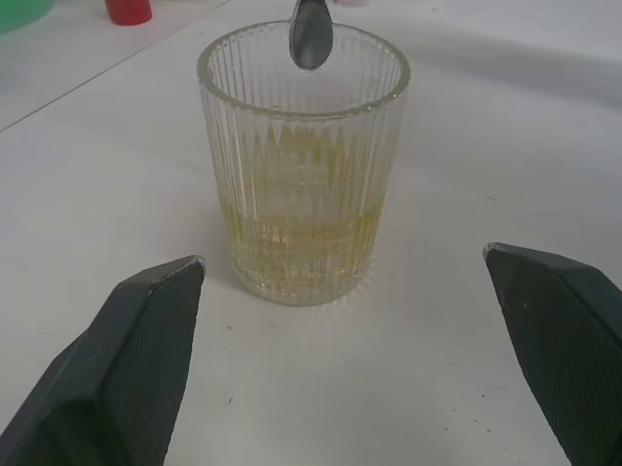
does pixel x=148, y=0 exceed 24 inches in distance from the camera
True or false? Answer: false
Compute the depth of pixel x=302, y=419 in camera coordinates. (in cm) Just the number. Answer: 14.0
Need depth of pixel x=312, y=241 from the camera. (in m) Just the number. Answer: 0.153
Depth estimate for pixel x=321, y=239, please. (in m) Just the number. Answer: 0.153
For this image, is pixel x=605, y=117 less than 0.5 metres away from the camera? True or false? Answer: true
